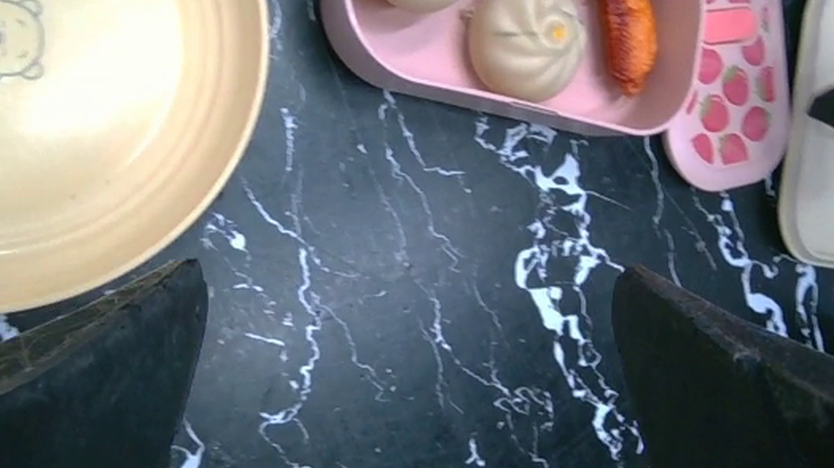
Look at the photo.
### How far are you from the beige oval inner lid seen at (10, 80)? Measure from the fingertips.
about 187 mm

